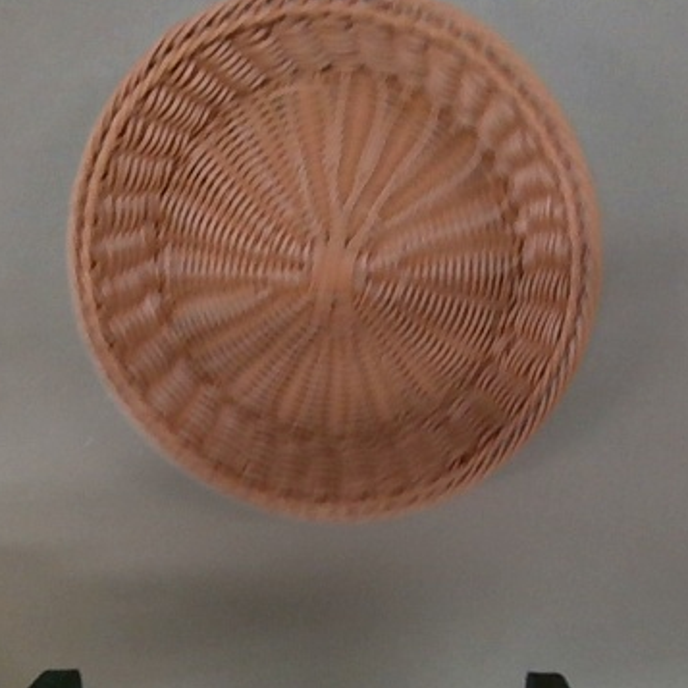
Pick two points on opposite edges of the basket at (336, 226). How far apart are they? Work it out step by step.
Real size ~ 28.6 cm
Edges: (70, 249), (598, 249)
Apparent size = 598 - 70 = 528 px
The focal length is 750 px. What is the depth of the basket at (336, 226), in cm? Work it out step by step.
Depth = focal length * real size / apparent size = 750 * 28.6 / 528 = 40.6 cm
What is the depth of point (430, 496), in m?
0.454
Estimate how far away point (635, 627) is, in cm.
54.3
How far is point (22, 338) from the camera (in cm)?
48.6
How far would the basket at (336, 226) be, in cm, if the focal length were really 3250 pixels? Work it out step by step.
Depth = focal length * real size / apparent size = 3250 * 28.6 / 528 = 176.0 cm
